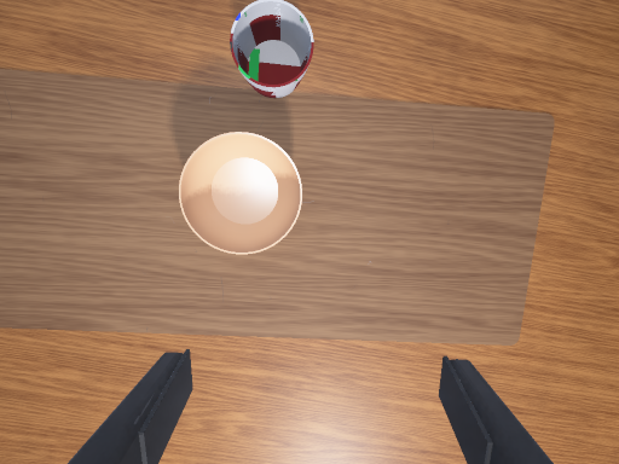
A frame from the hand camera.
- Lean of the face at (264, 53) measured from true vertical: 90 degrees
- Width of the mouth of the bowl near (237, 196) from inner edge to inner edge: 9.0 centimetres
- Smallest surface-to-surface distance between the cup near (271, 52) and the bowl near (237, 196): 3.0 centimetres
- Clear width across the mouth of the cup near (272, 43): 5.0 centimetres
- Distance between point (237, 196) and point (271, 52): 11.8 centimetres
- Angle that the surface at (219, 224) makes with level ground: 43 degrees
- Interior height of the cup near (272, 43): 7.0 centimetres
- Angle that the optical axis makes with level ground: 79 degrees
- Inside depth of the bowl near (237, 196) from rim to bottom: 3.3 centimetres
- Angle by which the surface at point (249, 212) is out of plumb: 90 degrees
